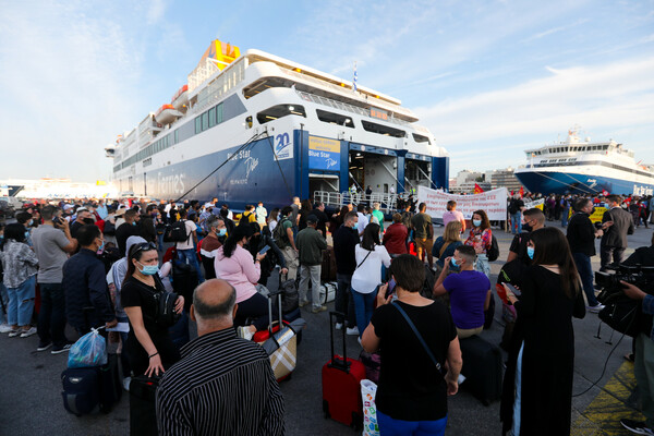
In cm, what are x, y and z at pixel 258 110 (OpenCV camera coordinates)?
(-342, -539, 1481)

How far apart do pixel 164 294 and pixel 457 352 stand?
7.43 feet

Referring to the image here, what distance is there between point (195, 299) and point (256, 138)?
14619 mm

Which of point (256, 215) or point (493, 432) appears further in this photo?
point (256, 215)

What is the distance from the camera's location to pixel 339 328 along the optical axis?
173 inches

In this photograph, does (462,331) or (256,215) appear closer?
(462,331)

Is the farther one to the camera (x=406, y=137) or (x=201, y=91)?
(x=201, y=91)

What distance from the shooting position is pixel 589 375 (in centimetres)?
320

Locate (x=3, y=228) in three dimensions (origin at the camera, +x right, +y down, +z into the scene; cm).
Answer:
(-505, 16, 461)

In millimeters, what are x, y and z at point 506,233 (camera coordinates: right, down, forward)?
(7831, 690, 12883)

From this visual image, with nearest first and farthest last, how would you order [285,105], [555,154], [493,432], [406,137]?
[493,432] < [285,105] < [406,137] < [555,154]

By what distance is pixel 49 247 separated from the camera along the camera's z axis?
12.7ft

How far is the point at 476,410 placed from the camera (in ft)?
8.90

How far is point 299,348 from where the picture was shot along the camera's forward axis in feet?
12.7

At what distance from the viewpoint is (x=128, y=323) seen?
3156 millimetres

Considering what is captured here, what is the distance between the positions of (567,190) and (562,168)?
2.31 metres

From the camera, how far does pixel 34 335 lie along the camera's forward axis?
426 centimetres

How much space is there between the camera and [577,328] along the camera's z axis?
4281 mm

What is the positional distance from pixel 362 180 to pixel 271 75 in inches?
353

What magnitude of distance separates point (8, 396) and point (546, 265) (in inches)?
197

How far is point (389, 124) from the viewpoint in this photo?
17.8 metres

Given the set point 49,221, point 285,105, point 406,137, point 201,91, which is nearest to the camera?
point 49,221

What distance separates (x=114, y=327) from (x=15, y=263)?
86.6 inches
